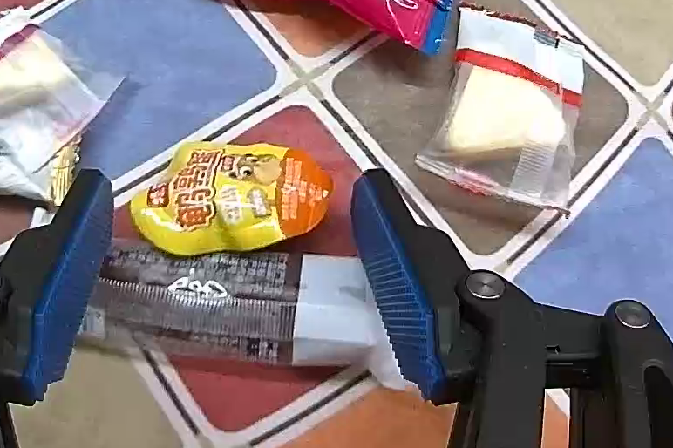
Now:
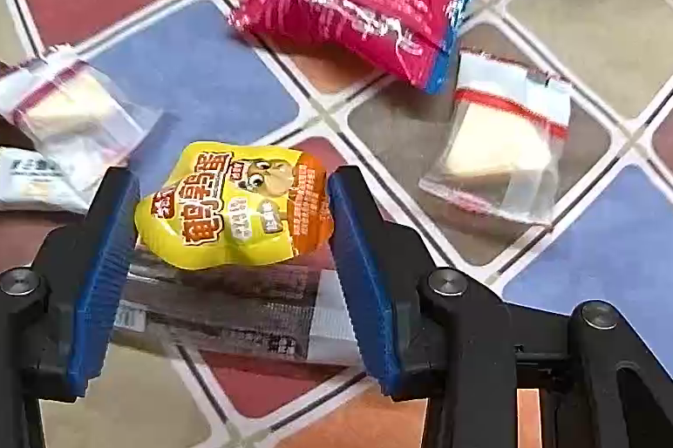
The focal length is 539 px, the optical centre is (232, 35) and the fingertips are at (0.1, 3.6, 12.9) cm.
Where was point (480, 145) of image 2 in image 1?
[485, 116]
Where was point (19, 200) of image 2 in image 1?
out of view
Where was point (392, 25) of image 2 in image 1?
out of view
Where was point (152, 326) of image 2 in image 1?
[114, 330]
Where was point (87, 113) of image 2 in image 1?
[36, 83]
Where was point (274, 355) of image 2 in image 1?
[253, 359]
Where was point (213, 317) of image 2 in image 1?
[181, 320]
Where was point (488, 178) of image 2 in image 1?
[495, 153]
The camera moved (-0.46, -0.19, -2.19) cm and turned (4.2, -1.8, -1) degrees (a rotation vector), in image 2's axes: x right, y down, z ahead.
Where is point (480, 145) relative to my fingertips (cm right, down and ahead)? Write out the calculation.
In image 1: (485, 116)
Lens distortion: too large to triangulate
Depth ~ 14.3 cm
Right of the camera ~ 7.2 cm
Down from the camera ~ 3.2 cm
From the fingertips = (right, down, depth) - fingertips = (7.2, 3.2, 14.3) - (0.1, 3.6, 12.9) = (7.1, -0.4, 1.4) cm
Between the fingers? no
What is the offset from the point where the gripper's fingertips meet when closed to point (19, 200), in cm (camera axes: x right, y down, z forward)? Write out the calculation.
In image 1: out of view, so can't triangulate
Depth ~ 15.8 cm
Right of the camera ~ -6.9 cm
Down from the camera ~ 5.3 cm
From the fingertips = (right, down, depth) - fingertips = (-6.9, 5.3, 15.8) - (0.1, 3.6, 12.9) = (-7.0, 1.7, 2.9) cm
Between the fingers? no
